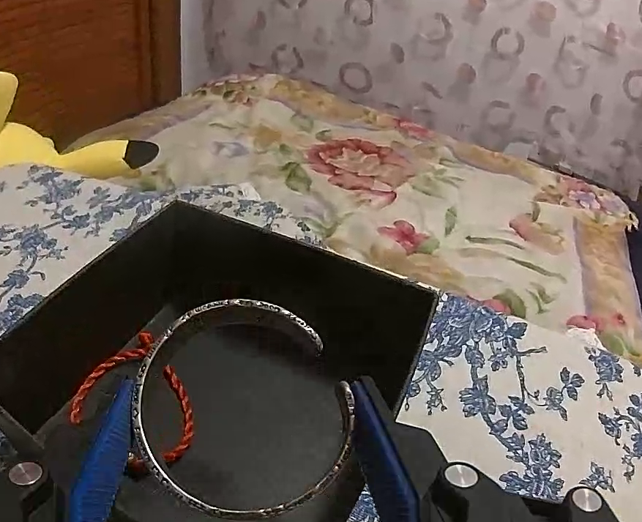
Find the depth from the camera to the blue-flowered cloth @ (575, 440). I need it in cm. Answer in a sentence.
The blue-flowered cloth @ (575, 440) appears at a camera distance of 18.9 cm.

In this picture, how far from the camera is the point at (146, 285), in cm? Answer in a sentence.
In this image, the depth of the point at (146, 285) is roughly 19.9 cm.

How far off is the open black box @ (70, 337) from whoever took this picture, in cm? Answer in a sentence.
The range from the camera to the open black box @ (70, 337) is 16.0 cm.

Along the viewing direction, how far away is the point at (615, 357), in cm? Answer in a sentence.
Relative to the camera, the point at (615, 357) sits at a depth of 23.5 cm.

